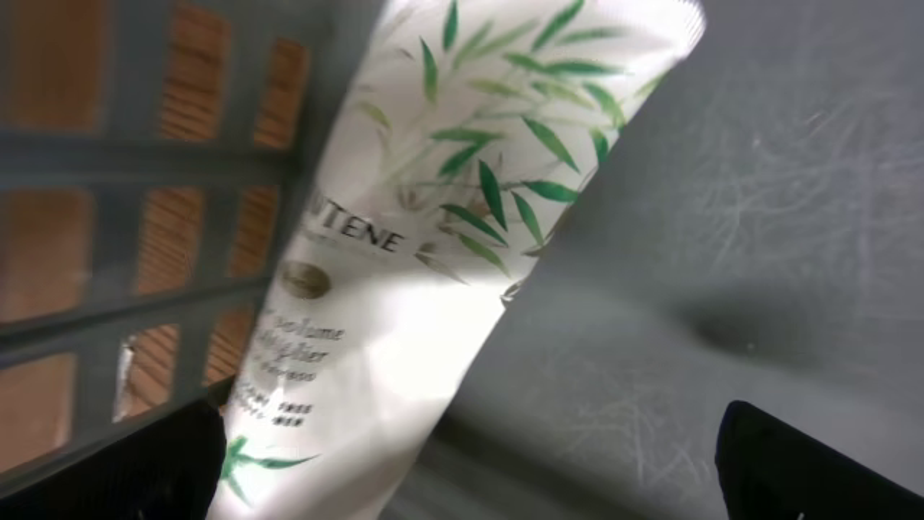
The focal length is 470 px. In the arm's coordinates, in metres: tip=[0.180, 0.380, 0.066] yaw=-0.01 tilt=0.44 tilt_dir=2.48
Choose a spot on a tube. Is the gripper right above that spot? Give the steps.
Tube: pixel (501, 85)
Spot straight below the gripper: (512, 355)
Error right in the picture: about 0.004 m
Error up in the picture: about 0.068 m
Picture right, in the arm's axes = (cos(yaw), sin(yaw)) = (cos(-0.01), sin(-0.01)) = (1.000, -0.010)
Picture up, in the arm's axes = (-sin(yaw), cos(yaw)) = (0.010, 1.000)
Move = error right * picture right + error up * picture up = 0.004 * (1.000, -0.010) + 0.068 * (0.010, 1.000) = (0.005, 0.068) m
Goal = tip + move = (0.180, 0.380) + (0.005, 0.068) = (0.185, 0.448) m
Distance to move = sqrt(0.005^2 + 0.068^2) = 0.068 m
Lined up (within 0.02 m)? 0.068 >= 0.02, so no
